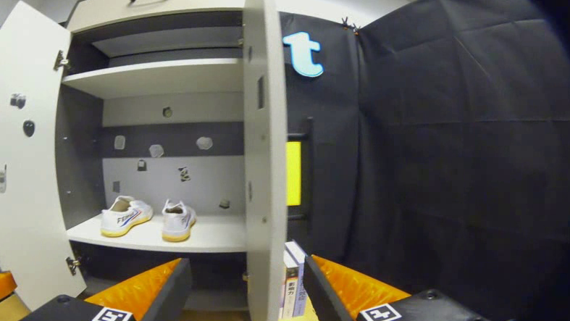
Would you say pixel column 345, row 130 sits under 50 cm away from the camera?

no

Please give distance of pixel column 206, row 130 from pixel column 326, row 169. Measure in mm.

573 mm

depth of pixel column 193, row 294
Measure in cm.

47.2 cm

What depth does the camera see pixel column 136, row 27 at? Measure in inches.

16.9 in

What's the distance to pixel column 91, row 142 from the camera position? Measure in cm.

53.3 cm

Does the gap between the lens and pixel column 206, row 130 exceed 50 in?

no

